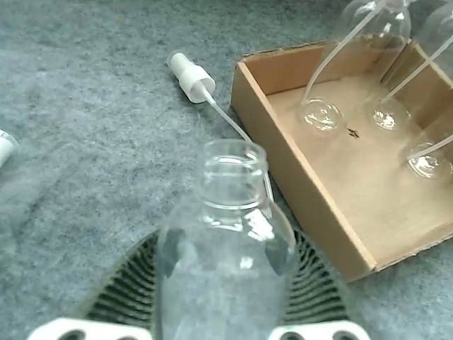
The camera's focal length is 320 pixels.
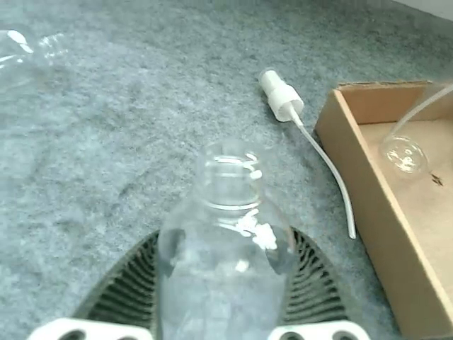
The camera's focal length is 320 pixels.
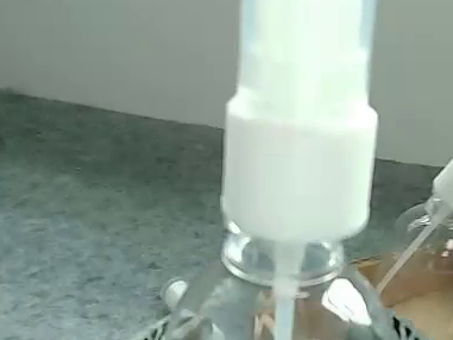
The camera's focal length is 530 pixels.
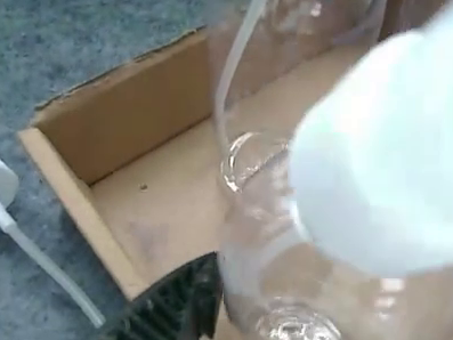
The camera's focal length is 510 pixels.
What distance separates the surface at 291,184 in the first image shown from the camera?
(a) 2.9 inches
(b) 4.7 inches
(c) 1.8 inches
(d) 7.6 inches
d
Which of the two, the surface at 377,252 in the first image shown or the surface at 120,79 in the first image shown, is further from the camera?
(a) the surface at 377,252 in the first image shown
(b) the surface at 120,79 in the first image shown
b
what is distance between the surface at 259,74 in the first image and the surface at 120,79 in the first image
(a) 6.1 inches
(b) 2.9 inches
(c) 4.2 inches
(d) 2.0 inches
c
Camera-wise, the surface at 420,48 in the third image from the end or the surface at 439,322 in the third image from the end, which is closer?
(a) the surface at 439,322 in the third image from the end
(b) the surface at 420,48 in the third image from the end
a
